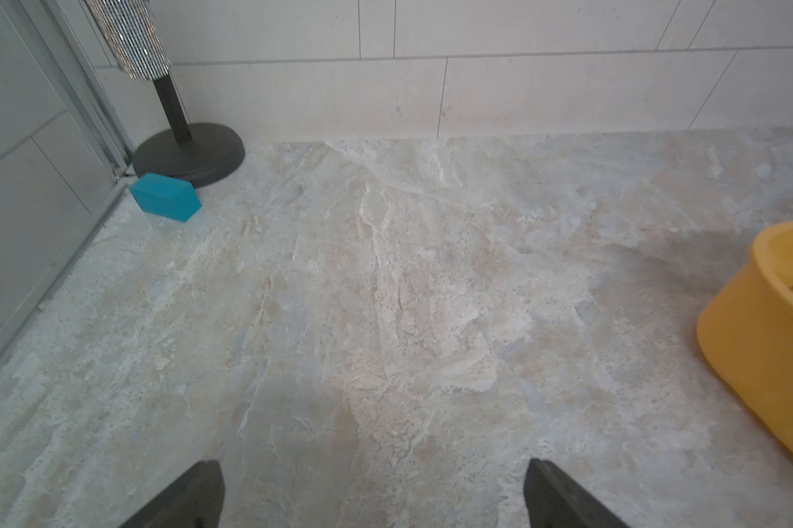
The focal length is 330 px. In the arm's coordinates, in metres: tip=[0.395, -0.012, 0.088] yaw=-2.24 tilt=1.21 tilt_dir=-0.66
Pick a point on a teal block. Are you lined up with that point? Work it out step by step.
Teal block: pixel (165, 197)
Going straight down, the gripper lands at: (380, 520)
Error right in the image: about -0.185 m
Error up in the image: about 0.217 m
Image right, in the arm's axes = (cos(yaw), sin(yaw)) = (cos(-2.24), sin(-2.24)) = (-0.620, -0.784)
Image up, in the arm's axes = (-sin(yaw), cos(yaw)) = (0.784, -0.620)
Move = error right * image right + error up * image up = -0.185 * (-0.620, -0.784) + 0.217 * (0.784, -0.620) = (0.285, 0.011) m
New position = tip + move = (0.395, -0.012) + (0.285, 0.011) = (0.680, -0.001) m
Length of the move = sqrt(0.285^2 + 0.011^2) = 0.285 m
Lined up (within 0.02 m)? 0.285 >= 0.02, so no
